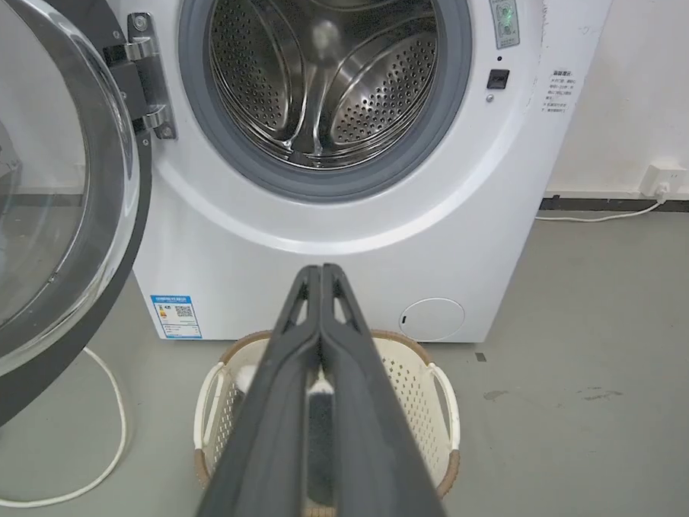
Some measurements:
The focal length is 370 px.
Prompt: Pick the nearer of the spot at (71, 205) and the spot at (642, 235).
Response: spot at (71, 205)

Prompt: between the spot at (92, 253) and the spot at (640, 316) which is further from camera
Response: spot at (640, 316)

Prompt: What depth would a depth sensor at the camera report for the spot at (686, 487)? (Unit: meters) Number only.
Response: 0.535

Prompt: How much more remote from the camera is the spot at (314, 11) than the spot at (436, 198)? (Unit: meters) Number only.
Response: 0.164

